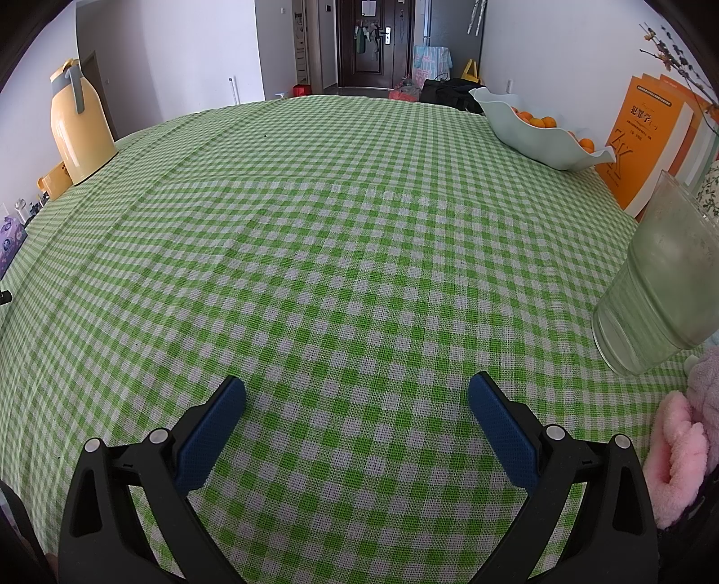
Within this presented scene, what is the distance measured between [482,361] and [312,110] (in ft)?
1.387

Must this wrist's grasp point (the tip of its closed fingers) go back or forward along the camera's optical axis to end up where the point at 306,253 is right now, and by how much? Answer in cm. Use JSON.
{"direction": "forward", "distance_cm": 3.8}

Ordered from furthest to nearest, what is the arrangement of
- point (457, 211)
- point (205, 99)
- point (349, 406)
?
1. point (205, 99)
2. point (457, 211)
3. point (349, 406)

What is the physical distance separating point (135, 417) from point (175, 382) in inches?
1.36

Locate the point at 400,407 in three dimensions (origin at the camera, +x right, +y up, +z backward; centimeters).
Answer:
(1.8, -4.7, -11.3)

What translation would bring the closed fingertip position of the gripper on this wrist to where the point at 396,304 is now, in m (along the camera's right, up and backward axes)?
(0.019, 0.034, -0.015)

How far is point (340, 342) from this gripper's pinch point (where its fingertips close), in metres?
0.019

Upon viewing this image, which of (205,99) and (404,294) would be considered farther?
(205,99)

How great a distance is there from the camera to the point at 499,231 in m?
0.182

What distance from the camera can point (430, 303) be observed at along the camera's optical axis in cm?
14.5

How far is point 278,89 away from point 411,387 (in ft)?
9.456

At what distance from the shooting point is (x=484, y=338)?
13.1cm

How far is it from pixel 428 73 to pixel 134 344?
2487mm

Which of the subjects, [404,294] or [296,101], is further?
[296,101]

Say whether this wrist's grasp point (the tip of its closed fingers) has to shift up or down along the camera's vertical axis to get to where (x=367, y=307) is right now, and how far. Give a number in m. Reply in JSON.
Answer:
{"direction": "up", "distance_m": 0.032}

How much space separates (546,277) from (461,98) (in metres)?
1.501

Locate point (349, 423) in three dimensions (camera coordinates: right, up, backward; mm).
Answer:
(-4, -52, -109)

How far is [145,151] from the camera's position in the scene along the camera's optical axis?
341 millimetres

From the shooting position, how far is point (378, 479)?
0.310 ft

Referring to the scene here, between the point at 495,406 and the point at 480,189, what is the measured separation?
0.648 feet

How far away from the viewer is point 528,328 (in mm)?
134

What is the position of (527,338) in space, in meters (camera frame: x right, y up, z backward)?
(0.092, -0.022, -0.130)

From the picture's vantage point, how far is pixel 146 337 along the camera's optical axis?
0.131 meters

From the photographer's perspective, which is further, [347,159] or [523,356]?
[347,159]

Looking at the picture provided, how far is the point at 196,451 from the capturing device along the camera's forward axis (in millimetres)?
64

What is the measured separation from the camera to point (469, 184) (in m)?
0.219

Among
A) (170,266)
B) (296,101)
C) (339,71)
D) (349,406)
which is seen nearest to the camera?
(349,406)
